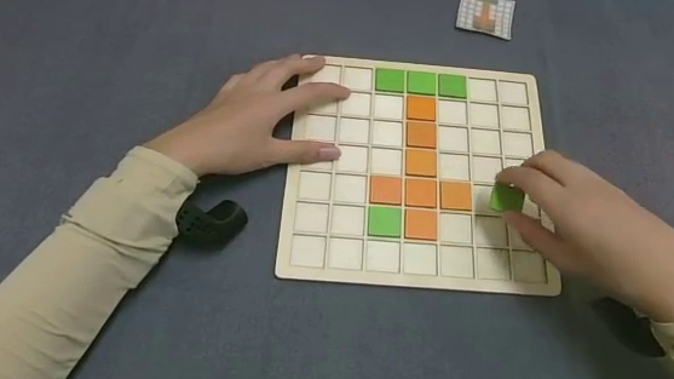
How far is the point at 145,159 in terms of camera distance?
413 mm

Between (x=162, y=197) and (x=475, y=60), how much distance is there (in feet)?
1.037

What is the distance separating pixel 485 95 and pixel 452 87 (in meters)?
0.032

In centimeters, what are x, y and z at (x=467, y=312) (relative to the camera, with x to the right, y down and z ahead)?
(9.9, 10.2, 46.5)

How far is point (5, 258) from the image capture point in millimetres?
459

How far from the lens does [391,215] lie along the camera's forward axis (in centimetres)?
48.1

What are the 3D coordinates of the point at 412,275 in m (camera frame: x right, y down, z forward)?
(0.059, 0.072, 0.468)

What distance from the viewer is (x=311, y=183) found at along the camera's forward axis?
1.597 ft

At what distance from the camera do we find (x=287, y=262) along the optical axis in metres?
0.464

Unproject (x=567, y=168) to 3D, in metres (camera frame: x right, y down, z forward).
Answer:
(0.158, -0.016, 0.398)

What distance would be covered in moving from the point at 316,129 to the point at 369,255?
0.124 metres

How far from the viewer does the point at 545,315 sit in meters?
0.465

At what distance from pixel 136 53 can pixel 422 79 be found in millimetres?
263

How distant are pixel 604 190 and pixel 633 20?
304 mm

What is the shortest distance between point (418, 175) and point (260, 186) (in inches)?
5.16

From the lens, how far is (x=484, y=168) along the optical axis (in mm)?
500

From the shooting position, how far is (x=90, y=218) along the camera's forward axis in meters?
0.395

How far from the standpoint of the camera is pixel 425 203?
486mm
